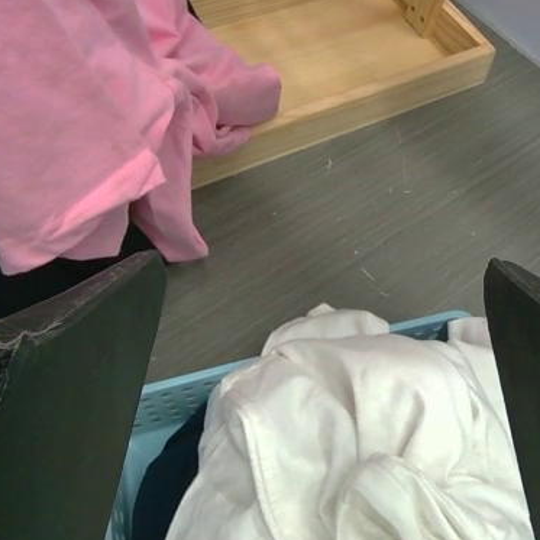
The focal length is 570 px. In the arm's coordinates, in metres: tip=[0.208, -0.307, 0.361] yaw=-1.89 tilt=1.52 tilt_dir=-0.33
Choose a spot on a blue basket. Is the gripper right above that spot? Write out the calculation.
Blue basket: at (168, 403)
Where the gripper would land: (292, 448)
Error right in the image ≈ -0.087 m
Error up in the image ≈ 0.053 m
Image right, in the arm's axes = (cos(yaw), sin(yaw)) = (cos(-1.89), sin(-1.89)) = (-0.314, -0.949)
Image up, in the arm's axes = (-sin(yaw), cos(yaw)) = (0.949, -0.314)
Move = error right · image right + error up · image up = -0.087 · (-0.314, -0.949) + 0.053 · (0.949, -0.314) = (0.078, 0.066) m
Goal = tip + move = (0.208, -0.307) + (0.078, 0.066) = (0.286, -0.241) m
Distance to move = √(0.078² + 0.066²) = 0.102 m
Lined up (within 0.02 m)? 0.102 ≥ 0.02, so no
